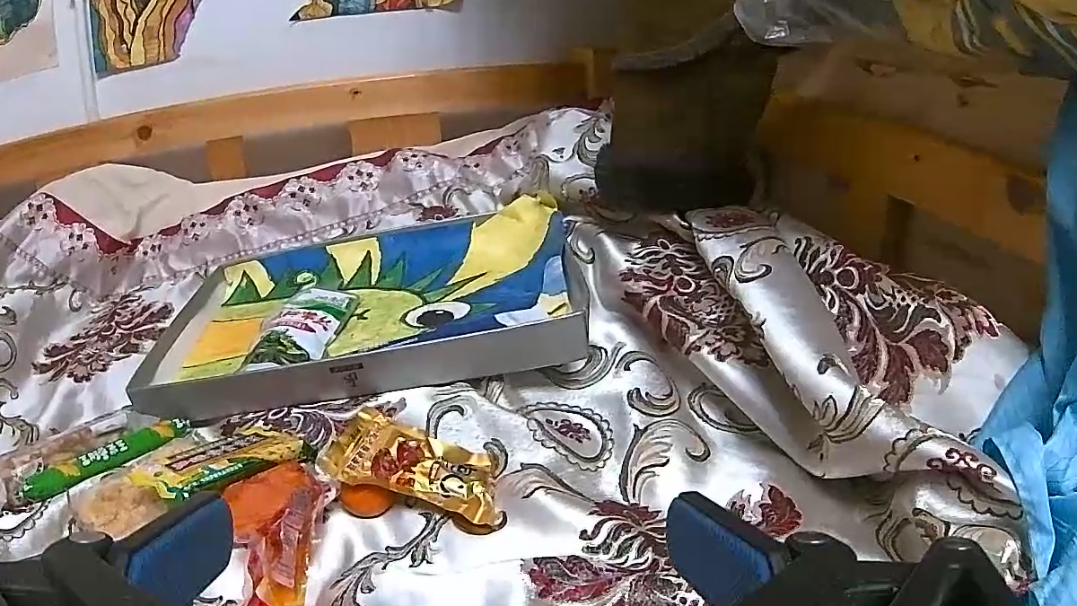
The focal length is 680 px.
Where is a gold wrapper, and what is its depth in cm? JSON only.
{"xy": [379, 452], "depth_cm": 41.0}
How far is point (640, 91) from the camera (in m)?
0.504
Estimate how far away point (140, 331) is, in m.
0.629
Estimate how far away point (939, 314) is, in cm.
31.1
